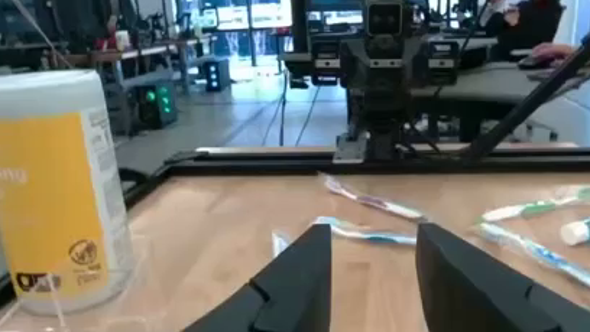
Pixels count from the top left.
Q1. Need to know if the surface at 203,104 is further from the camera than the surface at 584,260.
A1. yes

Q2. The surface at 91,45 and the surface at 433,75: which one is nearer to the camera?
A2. the surface at 433,75

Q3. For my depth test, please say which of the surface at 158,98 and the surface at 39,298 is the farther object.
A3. the surface at 158,98

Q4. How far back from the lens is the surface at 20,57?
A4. approximately 4.19 metres

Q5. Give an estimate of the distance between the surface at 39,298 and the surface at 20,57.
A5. approximately 4.45 metres

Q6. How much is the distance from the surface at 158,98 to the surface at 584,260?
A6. approximately 4.80 metres

